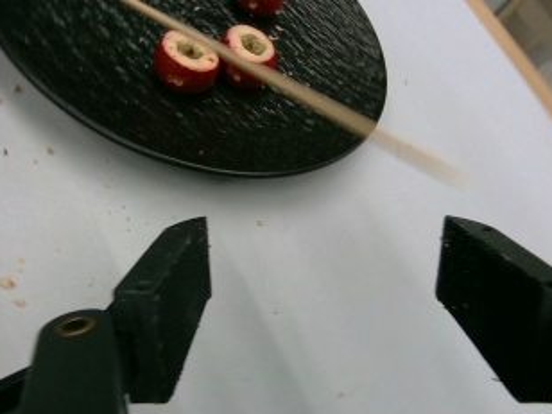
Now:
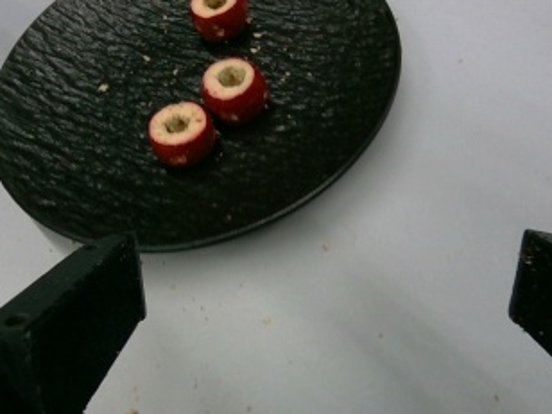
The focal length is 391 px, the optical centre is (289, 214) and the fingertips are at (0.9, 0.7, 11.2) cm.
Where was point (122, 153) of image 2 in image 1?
[115, 42]
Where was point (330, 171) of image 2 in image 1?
[300, 164]
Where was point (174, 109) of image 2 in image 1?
[191, 37]
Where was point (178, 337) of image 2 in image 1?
[92, 233]
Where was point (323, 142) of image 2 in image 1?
[300, 140]
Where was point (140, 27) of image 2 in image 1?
out of view
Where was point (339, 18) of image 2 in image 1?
[347, 59]
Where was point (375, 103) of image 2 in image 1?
[350, 135]
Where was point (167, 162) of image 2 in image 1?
[162, 76]
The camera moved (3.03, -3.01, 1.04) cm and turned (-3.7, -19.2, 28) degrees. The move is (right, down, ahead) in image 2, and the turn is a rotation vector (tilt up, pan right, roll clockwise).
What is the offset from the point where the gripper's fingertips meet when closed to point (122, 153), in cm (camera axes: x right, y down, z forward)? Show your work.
In image 1: (115, 42)
Lens distortion: small
With the camera's turn undone = (115, 42) rotated by (3.7, 19.2, -28) degrees = (191, 97)
Shift in x = 191 - 122 = 69 px
Pixels from centre = 191 - 289 = -98 px
Depth = (focal length × move right - pixels from centre × move ahead) / shift = (391 × 3.03 - (-98) × 1.04) / 69 = (1184.73 - (-101.92)) / 69 = 1286.65 / 69 = 18.6 cm
Right of the camera = (x - centre x) × depth / focal length = (122 - 289) × 18.6 / 391 = -7.9 cm
Down from the camera = (y - centre y) × depth / focal length = (153 - 214) × 18.6 / 391 = -2.9 cm
Offset = (right, down, depth) - fingertips = (-7.9, -2.9, 18.6) - (0.9, 0.7, 11.2) = (-8.8, -3.6, 7.4) cm
If I closed now, would that point be between the fingertips? no
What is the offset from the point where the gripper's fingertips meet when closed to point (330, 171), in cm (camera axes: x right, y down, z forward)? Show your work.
In image 1: (300, 164)
Lens distortion: small
With the camera's turn undone = (300, 164) rotated by (3.7, 19.2, -28) degrees = (399, 103)
Shift in x = 399 - 330 = 69 px
Pixels from centre = 399 - 289 = 110 px
Depth = (focal length × move right - pixels from centre × move ahead) / shift = (391 × 3.03 - 110 × 1.04) / 69 = (1184.73 - 114.4) / 69 = 1070.33 / 69 = 15.5 cm
Right of the camera = (x - centre x) × depth / focal length = (330 - 289) × 15.5 / 391 = 1.6 cm
Down from the camera = (y - centre y) × depth / focal length = (171 - 214) × 15.5 / 391 = -1.7 cm
Offset = (right, down, depth) - fingertips = (1.6, -1.7, 15.5) - (0.9, 0.7, 11.2) = (0.7, -2.4, 4.3) cm
If I closed now, would that point be between the fingertips? no
